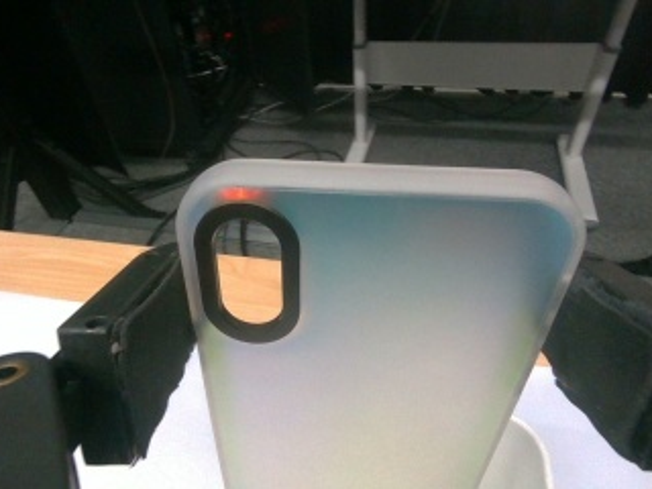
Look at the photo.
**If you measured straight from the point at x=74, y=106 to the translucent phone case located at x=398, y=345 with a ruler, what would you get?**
1500 mm

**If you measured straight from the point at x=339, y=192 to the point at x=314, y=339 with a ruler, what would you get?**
31 mm

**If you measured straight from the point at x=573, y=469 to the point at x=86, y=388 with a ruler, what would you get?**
315 mm

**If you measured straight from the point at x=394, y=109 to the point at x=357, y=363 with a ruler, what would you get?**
1965 mm

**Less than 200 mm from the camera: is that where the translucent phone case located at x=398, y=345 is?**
yes

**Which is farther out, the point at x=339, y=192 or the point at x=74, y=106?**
the point at x=74, y=106

